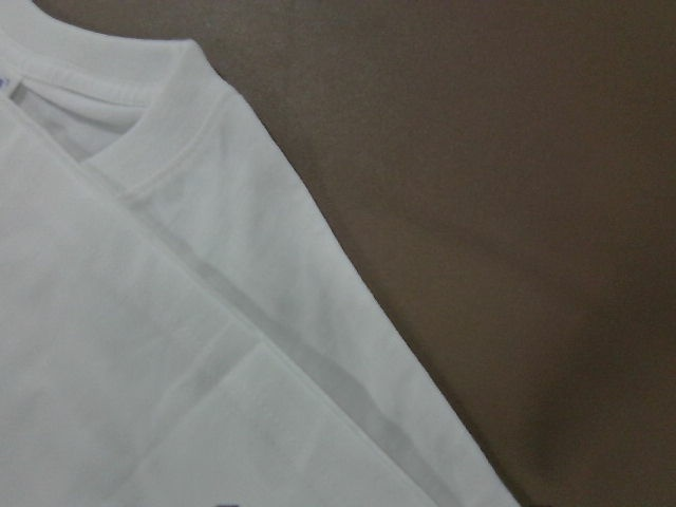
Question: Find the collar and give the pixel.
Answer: (148, 136)

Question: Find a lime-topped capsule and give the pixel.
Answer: No lime-topped capsule visible

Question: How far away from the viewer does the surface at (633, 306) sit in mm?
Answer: 153 millimeters

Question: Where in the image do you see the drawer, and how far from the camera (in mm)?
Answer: No drawer in view

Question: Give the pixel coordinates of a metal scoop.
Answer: Can't see any metal scoop

